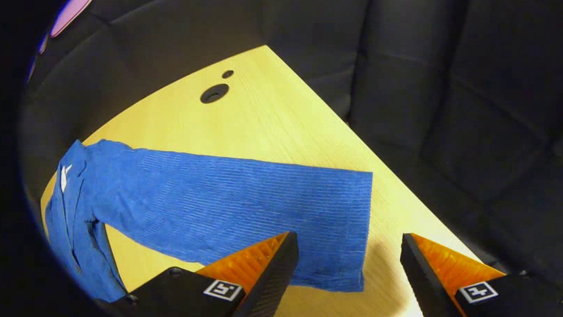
> Given 70 centimetres, is point (x=380, y=73) nearer the camera than that?
Yes.
> Point (x=304, y=91) — depth? Tell me briefly.
It's roughly 28.9 centimetres from the lens.
> Which object, point (x=363, y=88) or point (x=378, y=189), has more distance to the camera? Tell me briefly.
The farther one is point (x=363, y=88).
> Which one is more in the foreground, point (x=521, y=217) or point (x=476, y=264)? Tell me briefly.
Point (x=476, y=264), it seems.
> How far does point (x=345, y=98) lie from the point of view of this shot? Tell me briefly.
Approximately 68.1 centimetres.
> Between point (x=476, y=264) and point (x=363, y=88), what's the distance? Tell me briefly.
approx 60.9 centimetres
